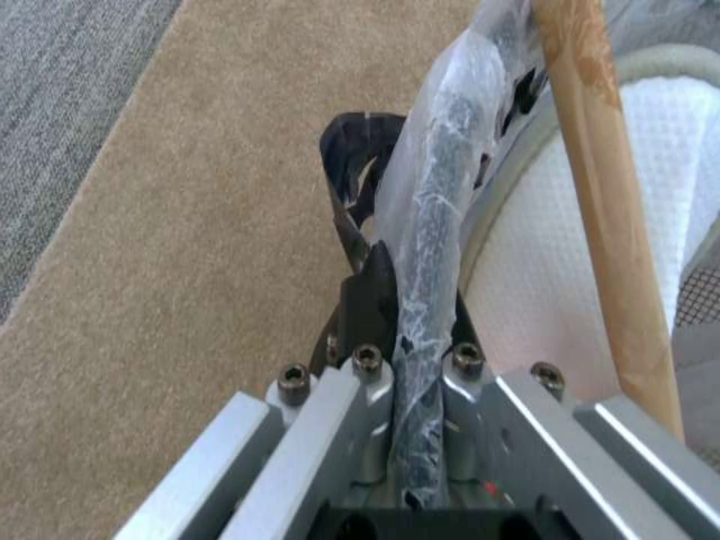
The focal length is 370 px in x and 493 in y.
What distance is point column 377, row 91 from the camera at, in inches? 19.9
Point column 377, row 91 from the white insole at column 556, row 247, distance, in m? 0.402
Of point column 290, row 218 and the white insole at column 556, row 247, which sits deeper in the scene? point column 290, row 218
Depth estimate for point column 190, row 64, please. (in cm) 46.5
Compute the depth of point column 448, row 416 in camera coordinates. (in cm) 10.1
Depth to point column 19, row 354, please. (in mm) 335
